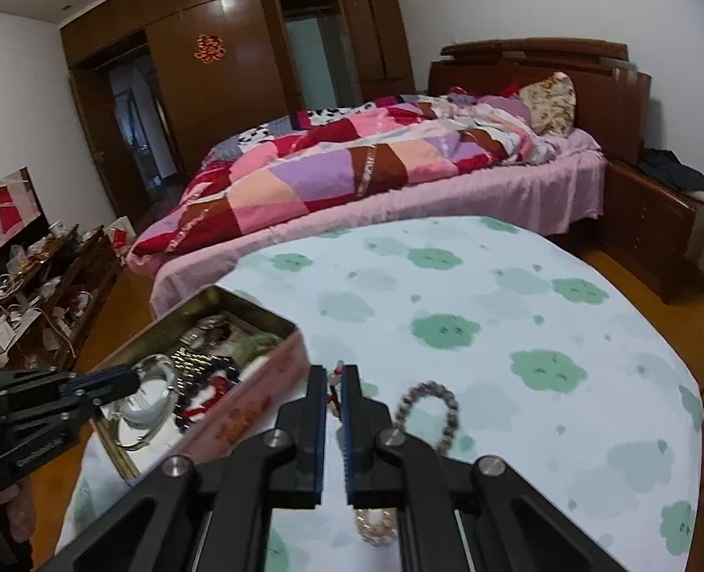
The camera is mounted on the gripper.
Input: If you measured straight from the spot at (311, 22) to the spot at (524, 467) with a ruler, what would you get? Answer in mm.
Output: 4506mm or so.
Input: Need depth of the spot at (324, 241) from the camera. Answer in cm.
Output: Estimated at 48.0cm.
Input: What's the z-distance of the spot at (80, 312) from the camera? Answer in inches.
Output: Looks like 56.6in.
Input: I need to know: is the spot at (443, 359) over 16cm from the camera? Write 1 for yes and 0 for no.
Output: 1
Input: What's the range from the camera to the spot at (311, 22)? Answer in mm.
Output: The spot at (311, 22) sits about 3038mm away.
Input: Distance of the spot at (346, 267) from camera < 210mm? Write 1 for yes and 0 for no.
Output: 0
